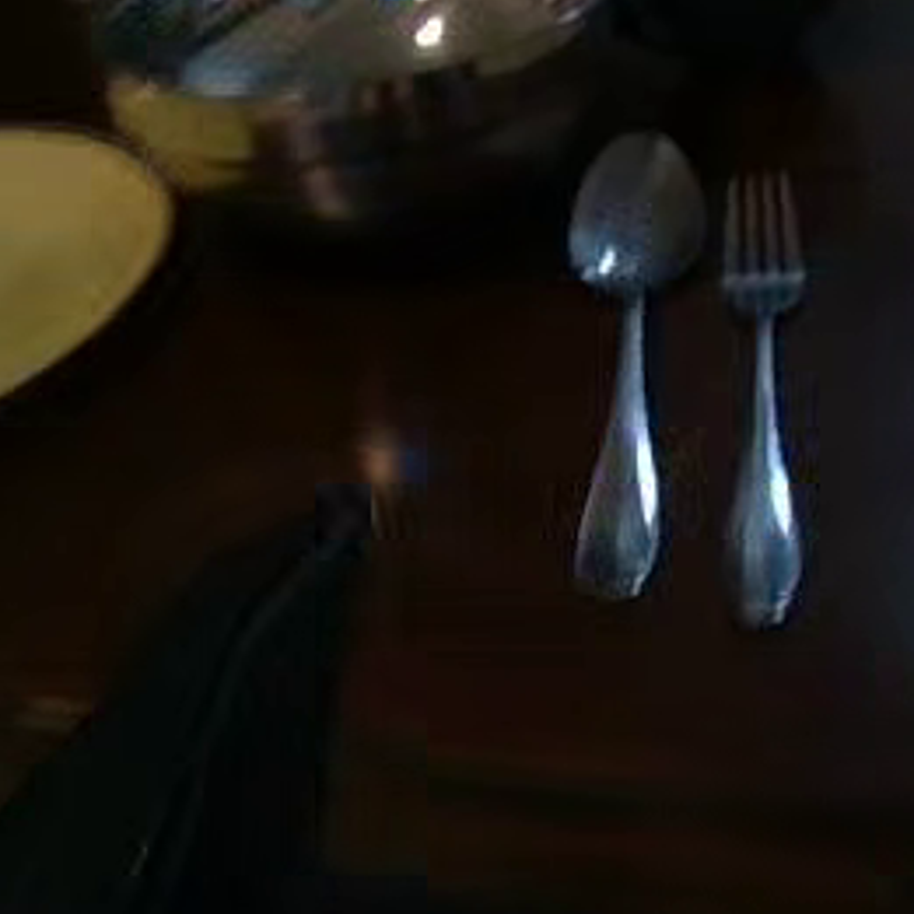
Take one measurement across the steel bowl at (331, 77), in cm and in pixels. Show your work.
Real size: about 15.4 cm
Edge pixels: (114, 113), (611, 31)
Size in pixels = sqrt((611 - 114)^2 + (113 - 31)^2) = 504 px
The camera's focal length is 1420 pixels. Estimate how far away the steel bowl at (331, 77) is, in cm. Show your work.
Depth = focal length * real size / size in pixels = 1420 * 15.4 / 504 = 43.4 cm
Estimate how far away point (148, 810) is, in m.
0.07
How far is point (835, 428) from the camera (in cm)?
36.4
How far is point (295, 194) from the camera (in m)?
0.43
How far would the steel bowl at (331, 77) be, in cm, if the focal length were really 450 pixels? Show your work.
Depth = focal length * real size / size in pixels = 450 * 15.4 / 504 = 13.8 cm
